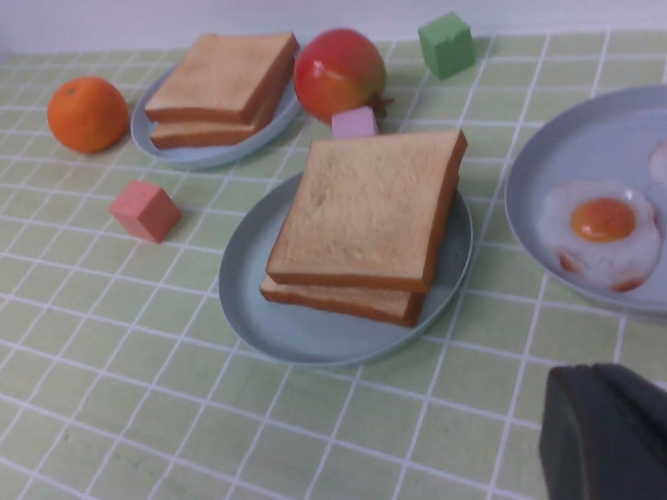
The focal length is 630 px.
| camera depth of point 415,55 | 59.9 cm |
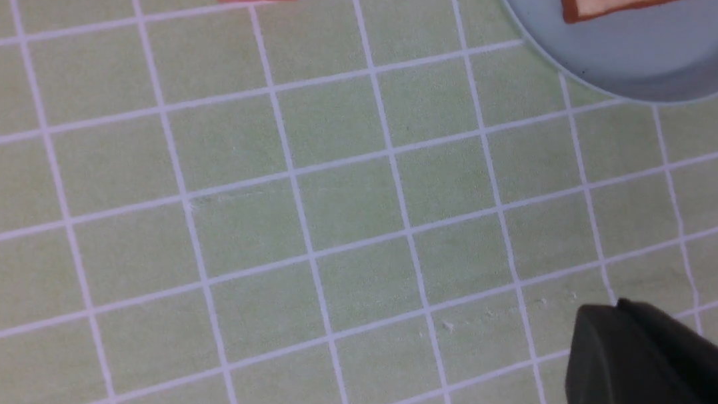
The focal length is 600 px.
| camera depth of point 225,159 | 27.5 cm |
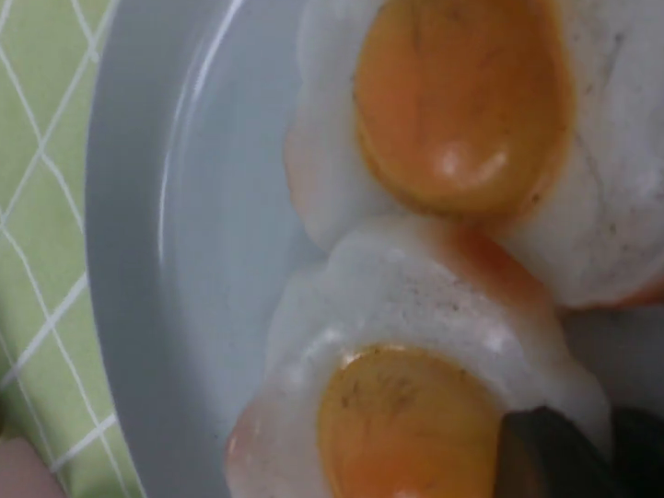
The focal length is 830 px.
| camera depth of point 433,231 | 13.0 cm |
